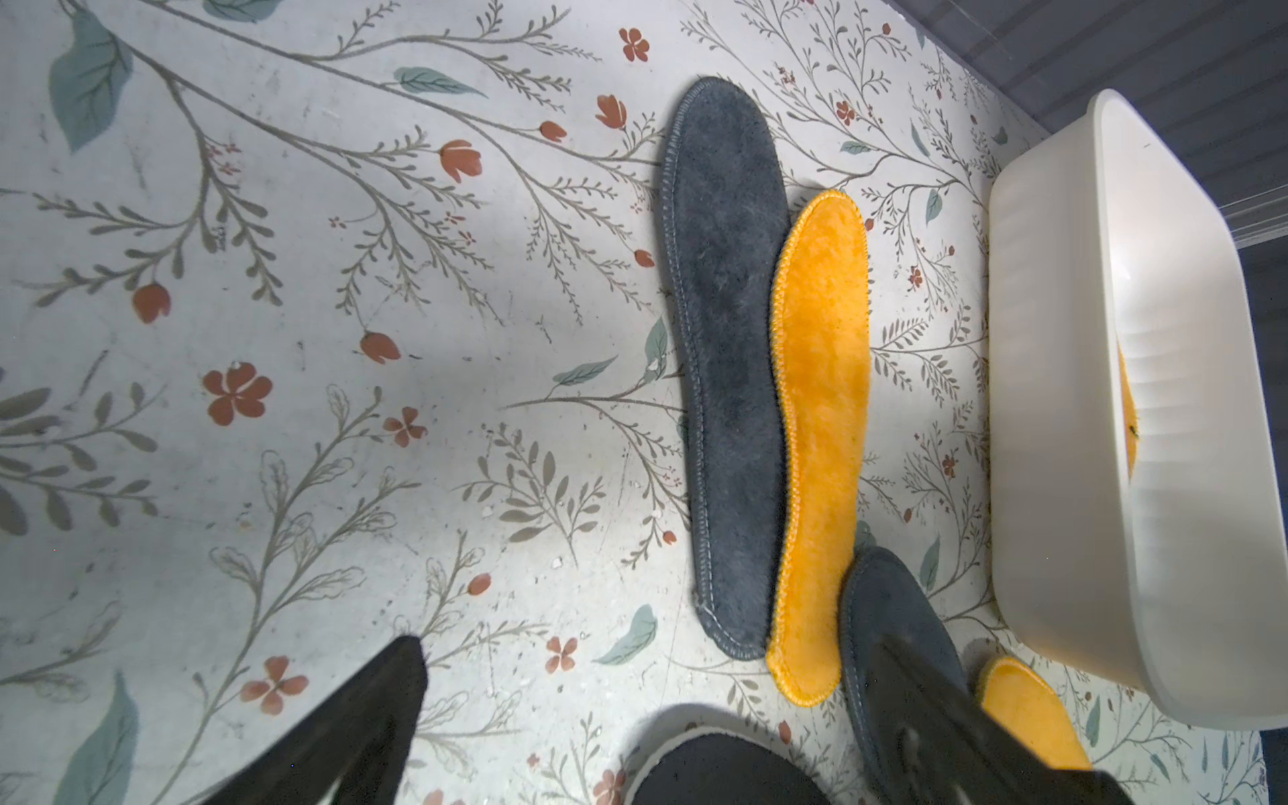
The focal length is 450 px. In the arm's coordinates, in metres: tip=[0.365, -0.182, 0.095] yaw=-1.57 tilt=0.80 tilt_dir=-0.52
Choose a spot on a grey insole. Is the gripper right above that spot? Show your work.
Grey insole: pixel (732, 363)
Spot straight below the gripper: (546, 593)
Offset right in the picture ~ 0.079 m
Offset up in the picture ~ 0.087 m
Picture right, in the arm's axes = (cos(yaw), sin(yaw)) = (cos(-1.57), sin(-1.57)) = (0.001, -1.000)
Picture up, in the arm's axes = (-sin(yaw), cos(yaw)) = (1.000, 0.001)
Move = offset right * picture right + offset up * picture up = 0.079 * (0.001, -1.000) + 0.087 * (1.000, 0.001) = (0.087, -0.079) m
Target = tip + move = (0.365, -0.182) + (0.087, -0.079) = (0.452, -0.261) m
Distance to move = sqrt(0.087**2 + (-0.079)**2) = 0.118 m
Lined up (within 0.02 m)? 0.118 >= 0.02, so no
